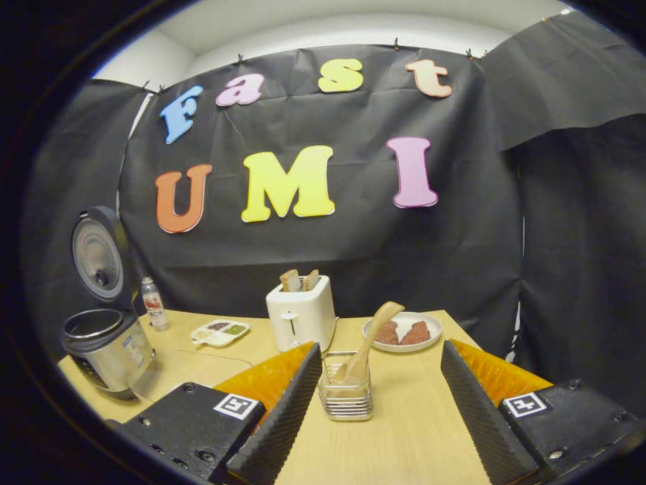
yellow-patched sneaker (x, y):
no yellow-patched sneaker in view
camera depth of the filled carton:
not visible
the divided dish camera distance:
618 mm
